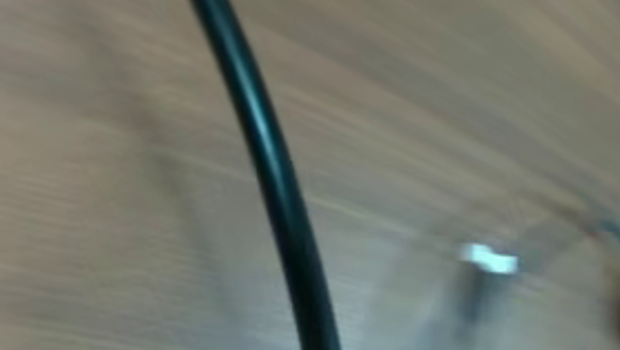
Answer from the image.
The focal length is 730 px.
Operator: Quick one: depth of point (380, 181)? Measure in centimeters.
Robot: 24.7 centimeters
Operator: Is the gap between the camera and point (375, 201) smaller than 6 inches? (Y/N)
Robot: N
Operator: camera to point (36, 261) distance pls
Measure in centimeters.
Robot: 18.3 centimeters
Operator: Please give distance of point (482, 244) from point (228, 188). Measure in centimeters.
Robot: 11.3 centimeters
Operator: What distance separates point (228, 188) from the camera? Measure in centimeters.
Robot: 21.4 centimeters
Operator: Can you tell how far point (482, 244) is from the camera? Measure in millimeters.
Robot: 278 millimeters
